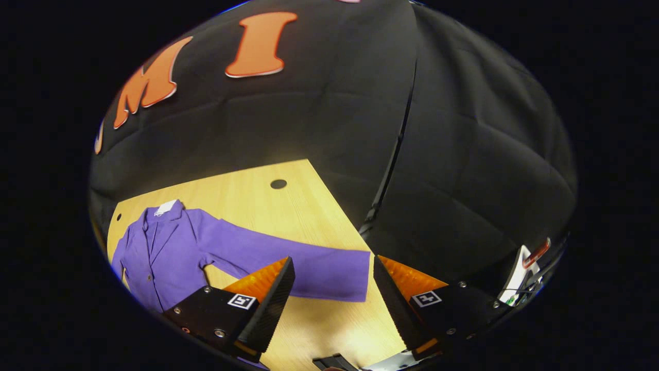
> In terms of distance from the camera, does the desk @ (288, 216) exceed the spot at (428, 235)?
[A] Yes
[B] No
[B]
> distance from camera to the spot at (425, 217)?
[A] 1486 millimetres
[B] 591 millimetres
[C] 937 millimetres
[B]
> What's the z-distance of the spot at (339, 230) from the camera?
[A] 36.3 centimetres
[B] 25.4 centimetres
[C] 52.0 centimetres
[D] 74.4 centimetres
[A]
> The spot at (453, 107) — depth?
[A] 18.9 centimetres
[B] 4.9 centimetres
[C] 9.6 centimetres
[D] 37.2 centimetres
[D]
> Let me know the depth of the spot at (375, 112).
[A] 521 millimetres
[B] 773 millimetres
[A]
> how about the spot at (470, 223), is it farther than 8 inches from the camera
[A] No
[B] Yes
[B]
